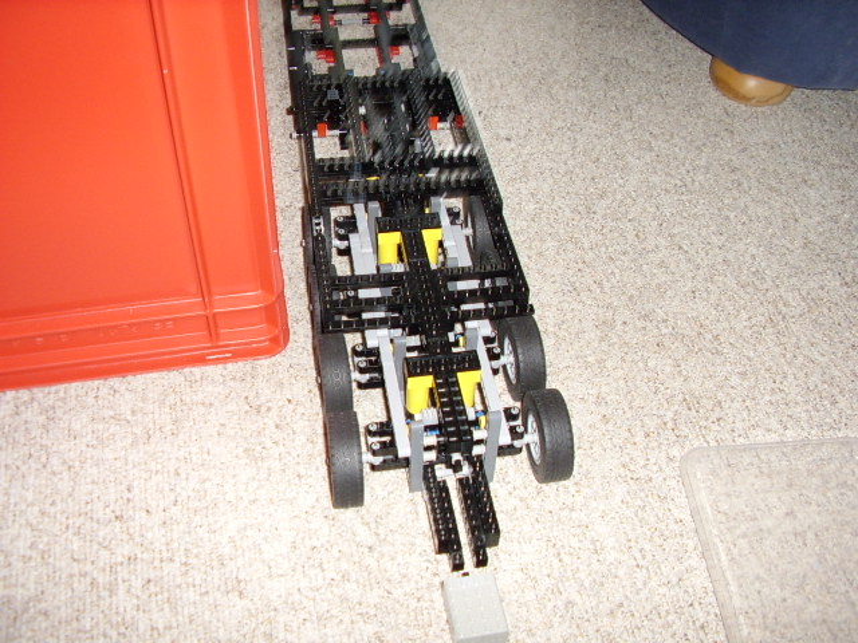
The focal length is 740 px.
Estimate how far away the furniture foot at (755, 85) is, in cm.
91.0
